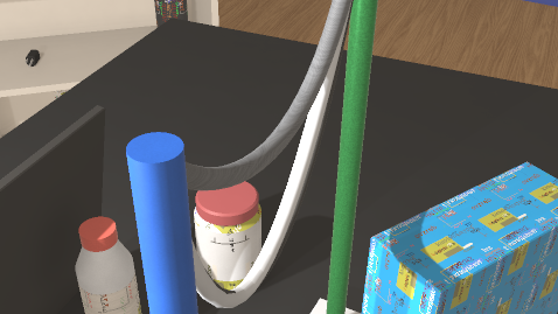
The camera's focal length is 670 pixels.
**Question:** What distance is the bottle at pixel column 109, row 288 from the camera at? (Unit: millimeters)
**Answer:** 554 millimetres

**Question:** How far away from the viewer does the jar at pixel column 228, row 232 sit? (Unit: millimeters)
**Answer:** 609 millimetres

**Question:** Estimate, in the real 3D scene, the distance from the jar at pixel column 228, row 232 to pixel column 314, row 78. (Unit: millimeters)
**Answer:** 258 millimetres

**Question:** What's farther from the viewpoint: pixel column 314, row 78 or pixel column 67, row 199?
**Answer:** pixel column 67, row 199

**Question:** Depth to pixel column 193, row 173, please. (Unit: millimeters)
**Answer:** 282 millimetres

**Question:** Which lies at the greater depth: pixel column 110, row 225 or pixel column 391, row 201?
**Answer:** pixel column 391, row 201

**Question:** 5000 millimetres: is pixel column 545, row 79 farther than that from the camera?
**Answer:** nope

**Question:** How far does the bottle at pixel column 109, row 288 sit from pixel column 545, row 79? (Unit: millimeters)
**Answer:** 2226 millimetres

